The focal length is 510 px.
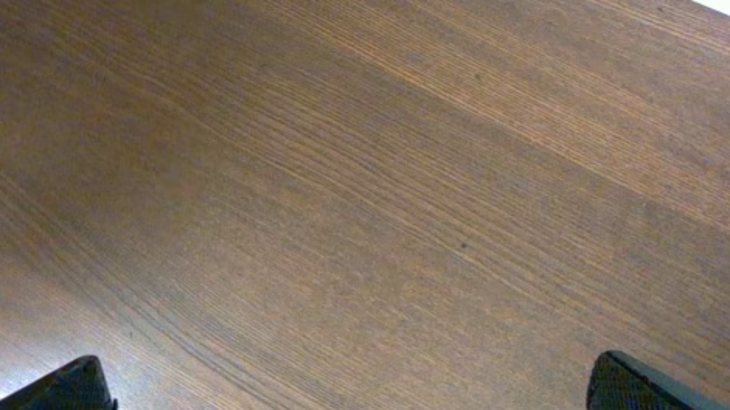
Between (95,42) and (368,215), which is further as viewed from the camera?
(95,42)

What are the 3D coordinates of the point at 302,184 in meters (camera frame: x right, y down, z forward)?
(-0.049, -0.016, 0.394)

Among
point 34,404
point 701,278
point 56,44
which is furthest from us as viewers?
point 56,44

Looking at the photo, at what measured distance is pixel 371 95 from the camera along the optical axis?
0.397 m

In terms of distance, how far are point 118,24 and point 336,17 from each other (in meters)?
0.189

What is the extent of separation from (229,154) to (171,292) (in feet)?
0.389

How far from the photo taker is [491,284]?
372 mm

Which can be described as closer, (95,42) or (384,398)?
(384,398)

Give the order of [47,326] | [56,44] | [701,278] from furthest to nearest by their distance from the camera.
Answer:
[56,44], [47,326], [701,278]

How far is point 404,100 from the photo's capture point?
39.4cm

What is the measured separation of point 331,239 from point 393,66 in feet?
0.475

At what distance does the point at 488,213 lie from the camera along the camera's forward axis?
14.87 inches

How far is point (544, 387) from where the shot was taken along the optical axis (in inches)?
14.19

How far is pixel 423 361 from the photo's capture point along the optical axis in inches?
14.59

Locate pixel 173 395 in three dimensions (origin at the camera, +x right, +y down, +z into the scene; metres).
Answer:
(-0.149, 0.147, 0.386)

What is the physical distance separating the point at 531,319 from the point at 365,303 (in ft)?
0.397

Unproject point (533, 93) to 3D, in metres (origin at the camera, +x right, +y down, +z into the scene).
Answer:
(0.128, -0.084, 0.384)

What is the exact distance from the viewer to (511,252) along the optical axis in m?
0.373

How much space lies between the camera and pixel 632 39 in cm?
38.1

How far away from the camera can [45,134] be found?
422 millimetres

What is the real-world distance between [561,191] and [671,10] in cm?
16.3

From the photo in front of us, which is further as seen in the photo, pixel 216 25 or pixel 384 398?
pixel 216 25

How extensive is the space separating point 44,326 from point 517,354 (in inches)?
14.70
